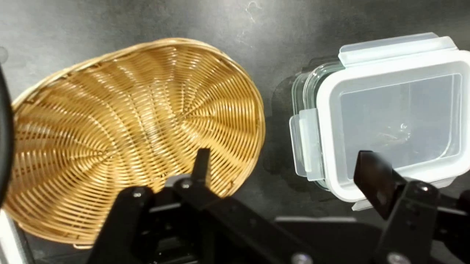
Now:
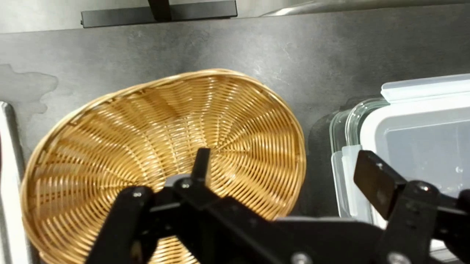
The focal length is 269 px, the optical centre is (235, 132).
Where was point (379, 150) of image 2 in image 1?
[333, 112]
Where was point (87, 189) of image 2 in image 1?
[57, 160]
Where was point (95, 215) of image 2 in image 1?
[69, 184]
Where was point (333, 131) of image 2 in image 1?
[295, 93]
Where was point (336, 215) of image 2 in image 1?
[298, 169]
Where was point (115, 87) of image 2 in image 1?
[71, 57]
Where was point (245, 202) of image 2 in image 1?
[212, 164]
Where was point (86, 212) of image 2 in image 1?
[59, 182]
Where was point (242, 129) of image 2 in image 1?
[206, 95]
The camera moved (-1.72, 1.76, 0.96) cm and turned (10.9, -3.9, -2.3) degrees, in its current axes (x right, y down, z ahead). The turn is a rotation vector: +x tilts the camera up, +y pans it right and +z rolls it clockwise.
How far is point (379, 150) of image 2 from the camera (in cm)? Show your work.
In image 1: (333, 112)
Lens distortion: small
Corrected for the turn = (333, 112) rotated by (-10.9, 3.9, 2.3) degrees = (355, 168)
Disparity in x = 355 - 379 = -24 px
Pixels from centre = 355 - 235 = 120 px
Depth = (focal length * move right - pixels from centre * move ahead) / disparity = (269 * (-1.72) - 120 * 0.96) / (-24) = (-462.68 - 115.2) / (-24) = -577.88 / (-24) = 24.1 cm
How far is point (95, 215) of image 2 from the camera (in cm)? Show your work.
In image 1: (69, 184)
Lens distortion: small
Corrected for the turn = (69, 184) rotated by (-10.9, 3.9, 2.3) degrees = (82, 230)
Disparity in y = 230 - 215 = 15 px
Pixels from centre = 230 - 132 = 98 px
Depth = (focal length * move down - pixels from centre * move ahead) / disparity = (269 * 1.76 - 98 * 0.96) / 15 = (473.44 - 94.08) / 15 = 379.36 / 15 = 25.3 cm
